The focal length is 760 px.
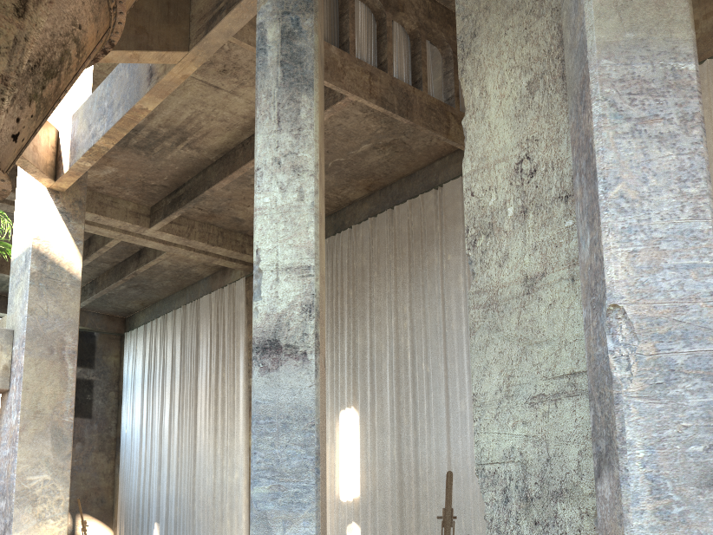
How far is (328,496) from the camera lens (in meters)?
16.7

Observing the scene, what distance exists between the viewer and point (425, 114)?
1434 cm

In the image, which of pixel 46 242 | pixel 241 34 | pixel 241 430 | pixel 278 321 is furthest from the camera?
pixel 241 430

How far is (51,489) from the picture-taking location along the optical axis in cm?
804

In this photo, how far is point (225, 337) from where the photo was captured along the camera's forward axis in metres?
21.3

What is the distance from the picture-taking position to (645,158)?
2391 mm

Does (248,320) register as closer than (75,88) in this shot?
No

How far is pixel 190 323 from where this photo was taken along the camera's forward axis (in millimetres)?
23017

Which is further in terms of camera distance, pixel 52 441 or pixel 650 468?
pixel 52 441

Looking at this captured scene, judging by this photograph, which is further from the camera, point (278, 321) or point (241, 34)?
point (241, 34)

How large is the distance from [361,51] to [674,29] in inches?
473

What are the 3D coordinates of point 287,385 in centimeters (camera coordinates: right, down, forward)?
(-32, 55, 355)

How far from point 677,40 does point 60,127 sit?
8.32 meters

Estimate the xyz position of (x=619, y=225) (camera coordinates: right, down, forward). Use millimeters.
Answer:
(773, -119, 2325)

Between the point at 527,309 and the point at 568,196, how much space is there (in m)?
0.51

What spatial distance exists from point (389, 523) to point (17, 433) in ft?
29.3

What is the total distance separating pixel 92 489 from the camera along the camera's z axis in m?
24.8

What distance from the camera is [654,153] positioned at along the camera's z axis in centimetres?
239

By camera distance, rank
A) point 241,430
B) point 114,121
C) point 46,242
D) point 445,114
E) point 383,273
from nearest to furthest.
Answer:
point 114,121, point 46,242, point 445,114, point 383,273, point 241,430

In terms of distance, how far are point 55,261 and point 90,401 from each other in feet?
60.2

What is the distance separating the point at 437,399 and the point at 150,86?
9355 millimetres

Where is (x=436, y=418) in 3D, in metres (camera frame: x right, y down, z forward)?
(1.58, 2.94, 14.74)

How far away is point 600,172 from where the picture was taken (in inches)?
94.4
